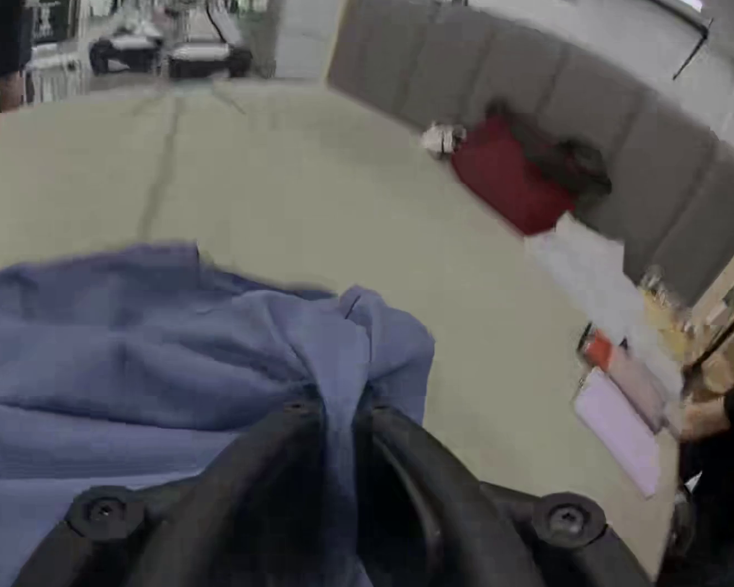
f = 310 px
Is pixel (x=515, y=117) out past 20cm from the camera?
Yes
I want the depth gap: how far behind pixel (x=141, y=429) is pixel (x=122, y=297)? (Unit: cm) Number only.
3.2
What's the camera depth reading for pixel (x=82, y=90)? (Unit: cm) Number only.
143.0
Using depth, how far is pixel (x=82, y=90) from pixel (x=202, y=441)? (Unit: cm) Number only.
302.5
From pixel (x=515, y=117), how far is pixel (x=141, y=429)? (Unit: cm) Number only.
61.8
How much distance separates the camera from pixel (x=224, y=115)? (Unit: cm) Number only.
44.0
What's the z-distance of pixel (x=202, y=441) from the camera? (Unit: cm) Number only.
12.4
